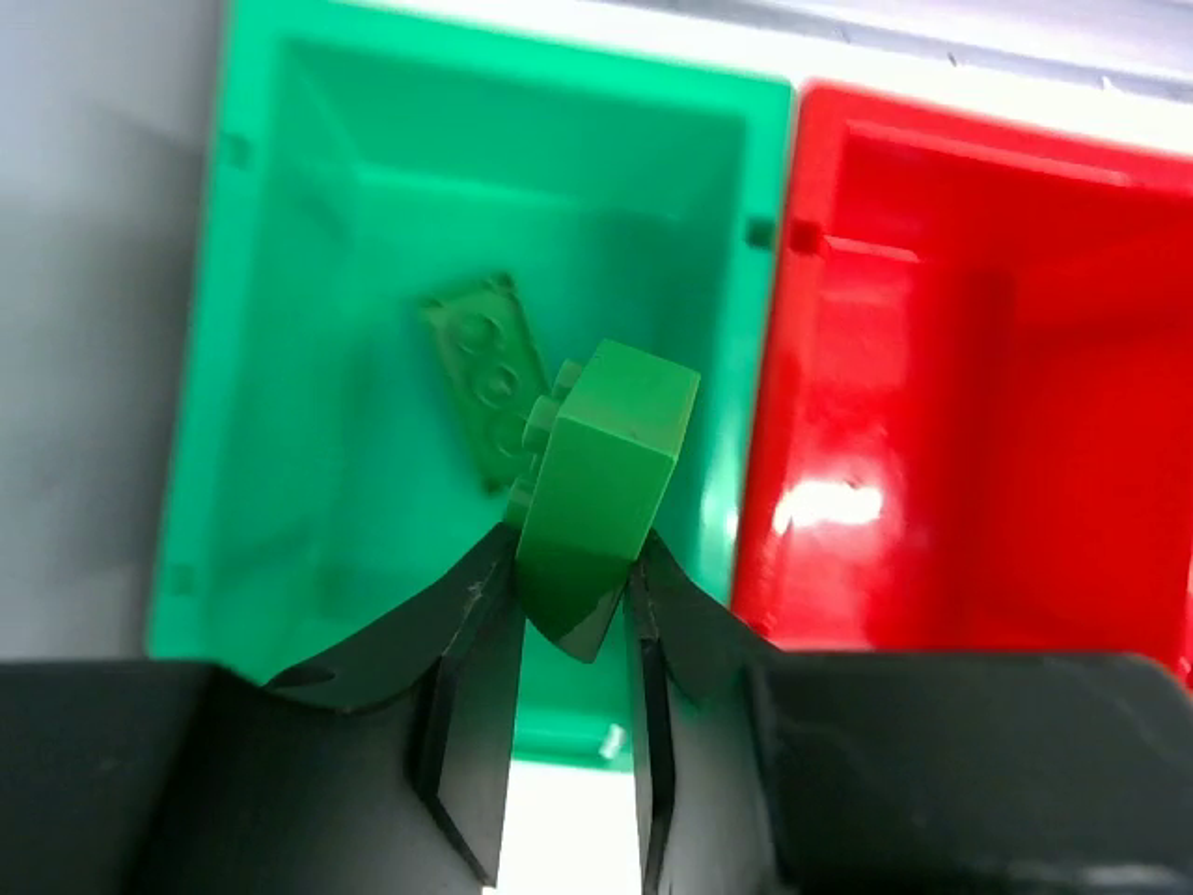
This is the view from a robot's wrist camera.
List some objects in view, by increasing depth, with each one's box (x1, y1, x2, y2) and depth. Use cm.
1. green plastic bin: [147, 0, 792, 766], 21.6 cm
2. red plastic bin: [733, 86, 1193, 677], 24.1 cm

